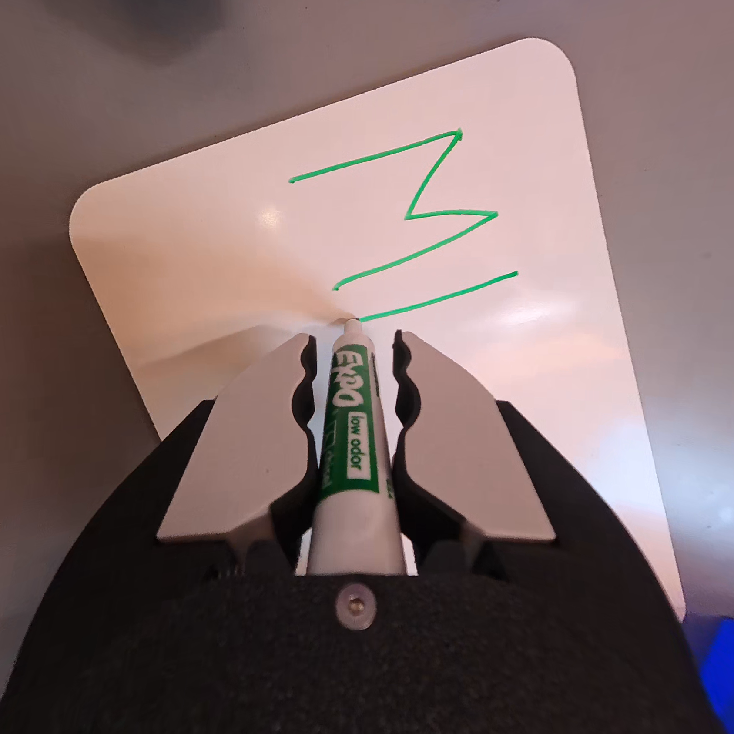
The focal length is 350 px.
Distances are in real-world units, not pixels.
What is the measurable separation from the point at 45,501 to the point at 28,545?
25 millimetres

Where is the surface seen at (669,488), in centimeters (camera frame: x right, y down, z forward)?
(16.2, 6.5, 19.5)

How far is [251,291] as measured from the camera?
0.157 m

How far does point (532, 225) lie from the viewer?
0.164m

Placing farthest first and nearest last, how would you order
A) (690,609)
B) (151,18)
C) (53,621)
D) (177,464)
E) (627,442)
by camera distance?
1. (690,609)
2. (627,442)
3. (151,18)
4. (177,464)
5. (53,621)

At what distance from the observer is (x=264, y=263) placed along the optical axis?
156mm

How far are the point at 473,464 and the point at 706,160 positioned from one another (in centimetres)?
20.1

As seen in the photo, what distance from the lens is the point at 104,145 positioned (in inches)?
5.62

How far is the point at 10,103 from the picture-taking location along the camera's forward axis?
137 mm

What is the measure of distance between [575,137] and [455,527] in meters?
0.180

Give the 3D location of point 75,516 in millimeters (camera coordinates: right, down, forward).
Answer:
(-143, 73, 169)

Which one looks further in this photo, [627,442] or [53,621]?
[627,442]

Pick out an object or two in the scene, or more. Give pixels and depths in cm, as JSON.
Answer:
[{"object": "fresh green stroke", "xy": [437, 301], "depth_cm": 16.6}]

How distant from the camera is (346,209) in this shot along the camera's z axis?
15.5cm

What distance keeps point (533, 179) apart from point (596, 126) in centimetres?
3.6

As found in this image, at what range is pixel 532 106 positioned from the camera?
6.10 inches

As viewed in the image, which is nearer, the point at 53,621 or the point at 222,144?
the point at 53,621

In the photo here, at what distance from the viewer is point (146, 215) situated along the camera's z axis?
0.148m
